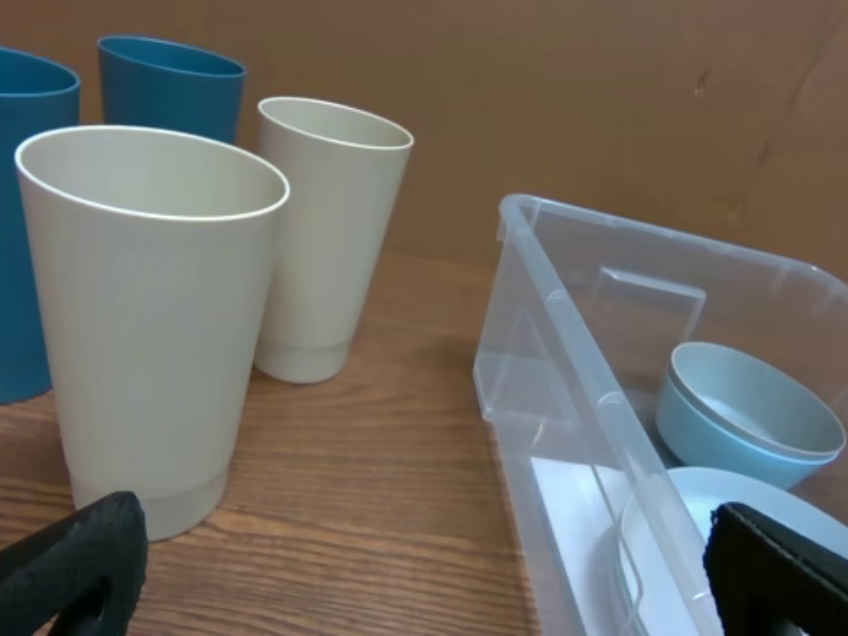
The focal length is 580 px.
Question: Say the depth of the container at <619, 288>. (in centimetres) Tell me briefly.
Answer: Roughly 43.7cm from the viewpoint.

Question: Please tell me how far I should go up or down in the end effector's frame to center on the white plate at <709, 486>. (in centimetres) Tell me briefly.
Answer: Go 16.8cm down.

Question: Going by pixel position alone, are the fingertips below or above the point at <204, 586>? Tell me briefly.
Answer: In the picture, the fingertips are above the point at <204, 586>.

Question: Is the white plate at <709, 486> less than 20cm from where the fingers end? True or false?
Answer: False.

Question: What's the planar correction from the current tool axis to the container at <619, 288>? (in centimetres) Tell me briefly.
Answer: Move 14.3cm to the right and 9.9cm down.

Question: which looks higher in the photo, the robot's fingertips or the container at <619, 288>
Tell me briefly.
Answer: In the photo, the container at <619, 288> appears higher than the robot's fingertips.

